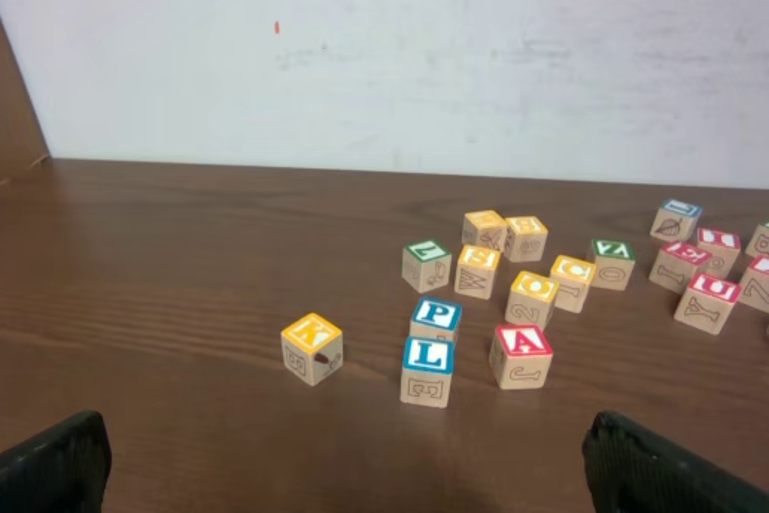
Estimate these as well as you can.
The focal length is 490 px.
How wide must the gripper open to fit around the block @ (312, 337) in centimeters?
4.5 centimetres
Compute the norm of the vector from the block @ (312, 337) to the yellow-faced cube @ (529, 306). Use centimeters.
16.0 centimetres
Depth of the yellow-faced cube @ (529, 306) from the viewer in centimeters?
35.0 centimetres
